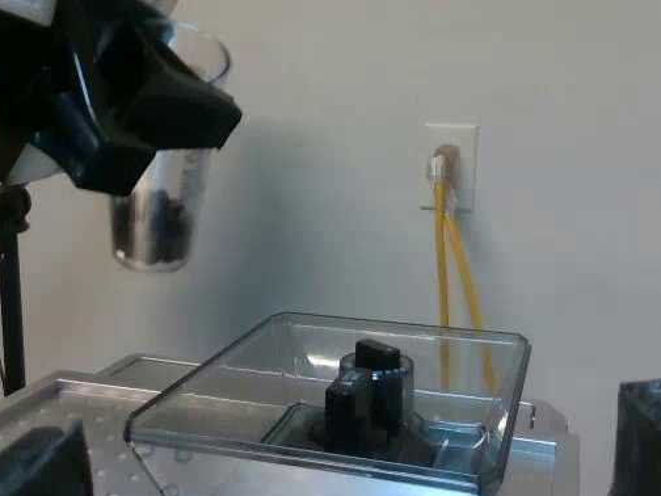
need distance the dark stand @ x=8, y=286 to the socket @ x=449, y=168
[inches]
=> ~23.7 in.
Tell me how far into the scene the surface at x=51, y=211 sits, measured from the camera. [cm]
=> ~138.0 cm.
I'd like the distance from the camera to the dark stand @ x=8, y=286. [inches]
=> ~40.2 in.
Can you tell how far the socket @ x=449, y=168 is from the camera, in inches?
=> ~44.2 in.
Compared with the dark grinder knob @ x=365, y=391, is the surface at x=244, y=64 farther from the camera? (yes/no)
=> Yes.
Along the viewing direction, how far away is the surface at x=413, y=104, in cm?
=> ~115.3 cm.
